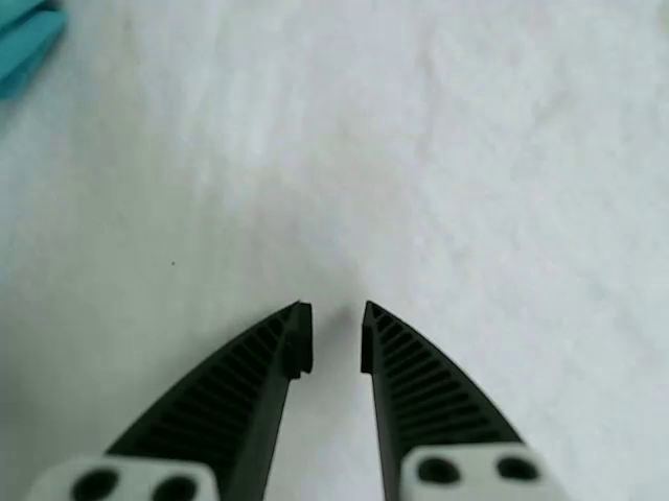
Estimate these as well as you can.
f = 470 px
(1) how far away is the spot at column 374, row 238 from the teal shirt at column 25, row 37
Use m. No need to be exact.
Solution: Approx. 0.10m
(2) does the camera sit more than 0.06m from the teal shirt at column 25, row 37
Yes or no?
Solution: Yes
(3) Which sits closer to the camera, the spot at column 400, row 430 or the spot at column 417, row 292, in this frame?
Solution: The spot at column 400, row 430
